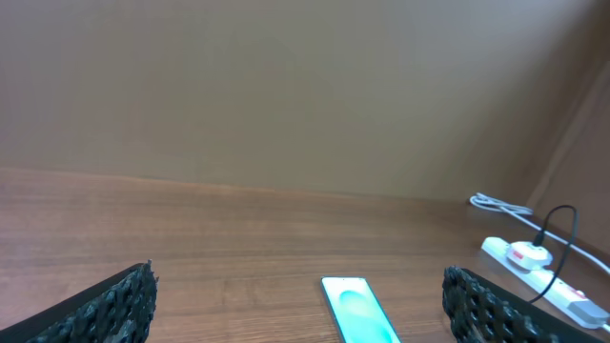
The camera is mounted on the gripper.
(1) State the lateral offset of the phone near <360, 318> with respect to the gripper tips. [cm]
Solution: 6.7 centimeters right
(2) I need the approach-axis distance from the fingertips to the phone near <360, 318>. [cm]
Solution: roughly 18.5 centimeters
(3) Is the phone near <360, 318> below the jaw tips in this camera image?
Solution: yes
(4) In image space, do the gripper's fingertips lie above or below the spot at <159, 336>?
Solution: above
